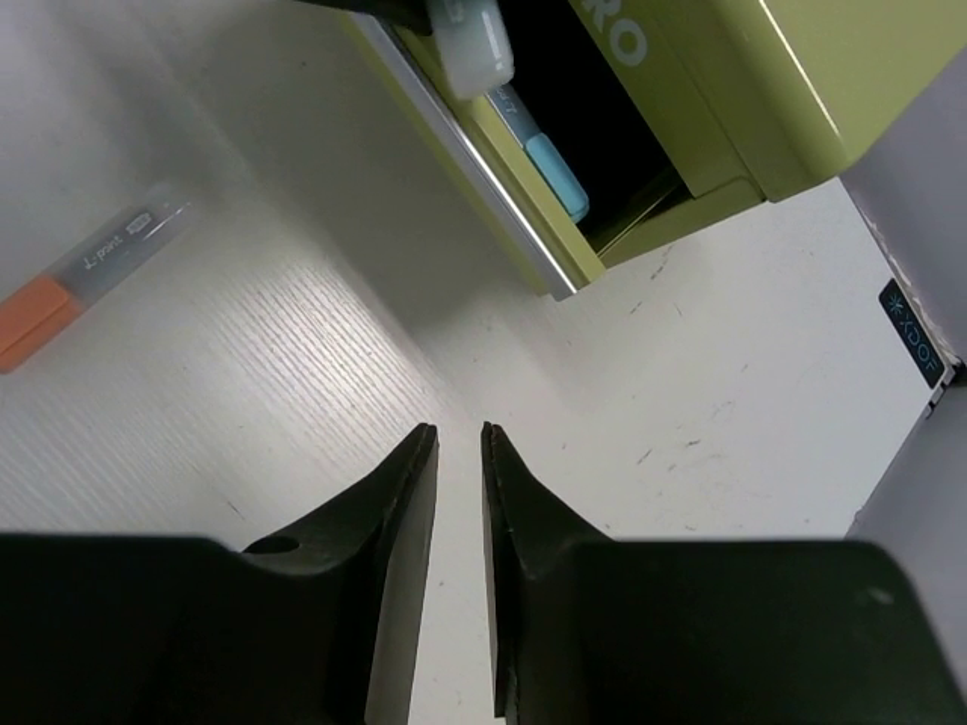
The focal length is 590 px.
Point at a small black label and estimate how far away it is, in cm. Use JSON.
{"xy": [895, 302], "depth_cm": 54.3}
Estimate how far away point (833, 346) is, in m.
0.50
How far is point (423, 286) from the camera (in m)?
0.36
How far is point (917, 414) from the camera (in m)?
0.54
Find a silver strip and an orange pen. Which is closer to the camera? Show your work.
Silver strip: at (381, 37), depth ≈ 21.6 cm
Orange pen: at (55, 298), depth ≈ 26.9 cm
Compare the depths: 21.6 < 26.9
Answer: silver strip
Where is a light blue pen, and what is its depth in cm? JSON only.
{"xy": [541, 151], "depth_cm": 27.8}
